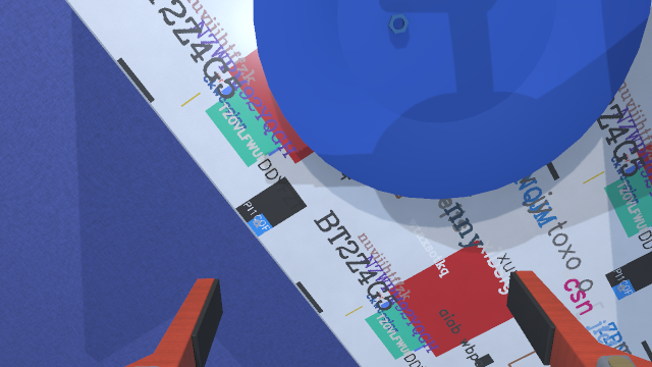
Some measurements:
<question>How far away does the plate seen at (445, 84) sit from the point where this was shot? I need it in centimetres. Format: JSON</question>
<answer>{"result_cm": 27.4}</answer>
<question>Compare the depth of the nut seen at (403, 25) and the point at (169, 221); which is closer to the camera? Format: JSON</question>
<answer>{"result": "nut seen at (403, 25)"}</answer>
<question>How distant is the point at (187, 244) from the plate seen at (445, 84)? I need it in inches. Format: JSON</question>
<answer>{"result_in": 33.6}</answer>
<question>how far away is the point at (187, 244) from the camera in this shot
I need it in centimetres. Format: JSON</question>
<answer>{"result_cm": 101.9}</answer>
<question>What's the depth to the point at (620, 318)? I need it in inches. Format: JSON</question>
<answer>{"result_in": 13.2}</answer>
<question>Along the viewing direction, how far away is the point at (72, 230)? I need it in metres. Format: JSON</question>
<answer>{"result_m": 1.009}</answer>
